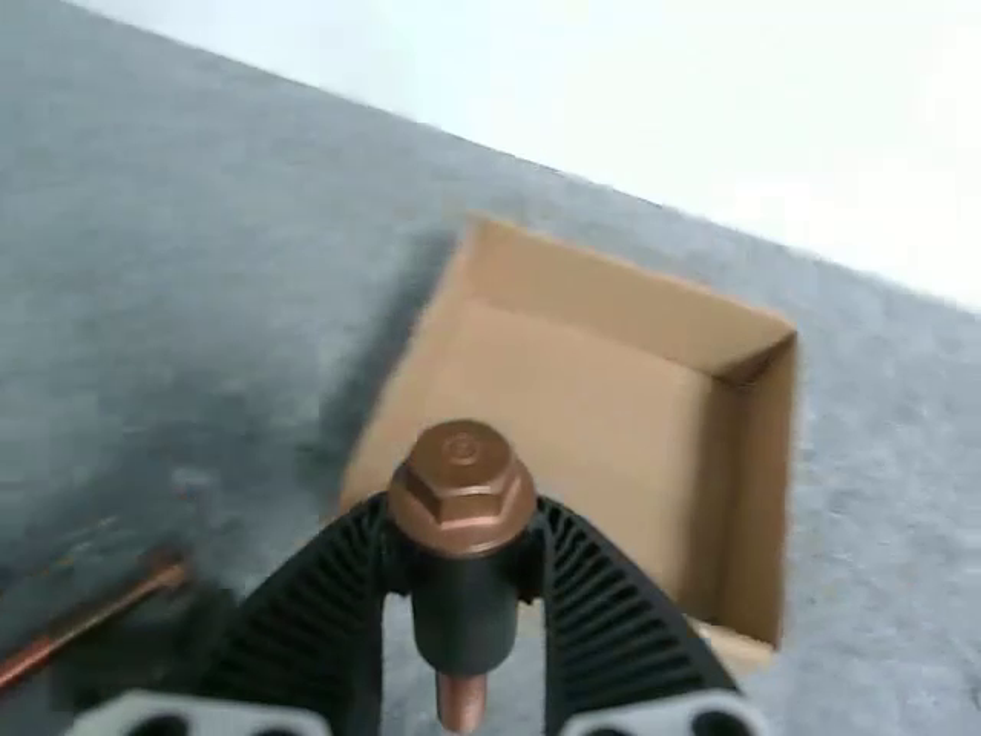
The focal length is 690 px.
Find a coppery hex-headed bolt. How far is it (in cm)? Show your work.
Position in the image: (462, 491)
Opposite edges: (409, 455), (522, 528)
Size in pixels = sqrt((522 - 409)^2 + (528 - 455)^2) = 135 px
Real size ≈ 2.1 cm
Distance = focal length * real size / size in pixels = 690 * 2.1 / 135 = 10.7 cm
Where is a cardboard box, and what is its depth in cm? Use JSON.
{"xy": [638, 387], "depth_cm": 33.1}
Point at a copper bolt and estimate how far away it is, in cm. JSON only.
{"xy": [169, 574], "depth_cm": 24.9}
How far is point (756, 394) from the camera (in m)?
0.32
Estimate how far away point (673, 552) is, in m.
0.29
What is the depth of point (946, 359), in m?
0.38
